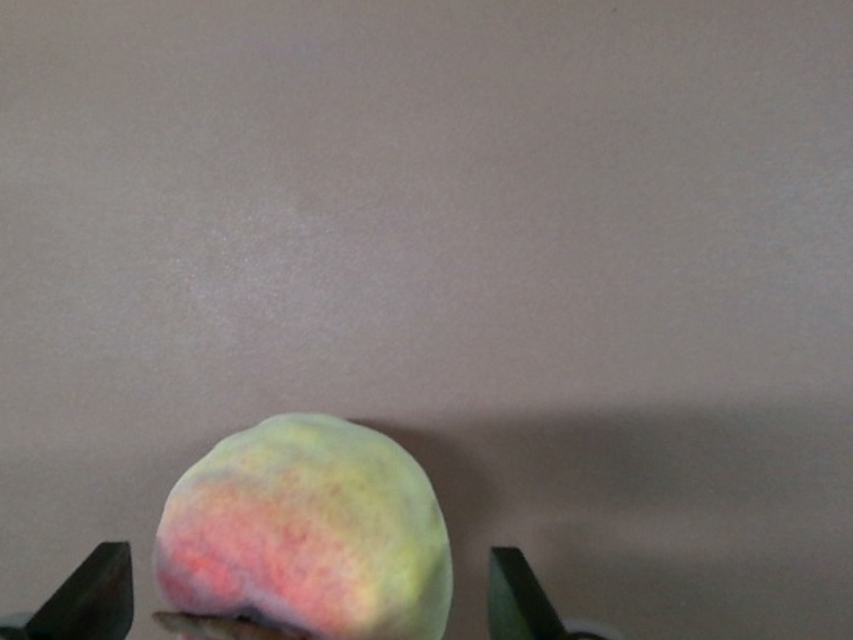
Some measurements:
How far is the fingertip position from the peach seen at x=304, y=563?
Approx. 31mm
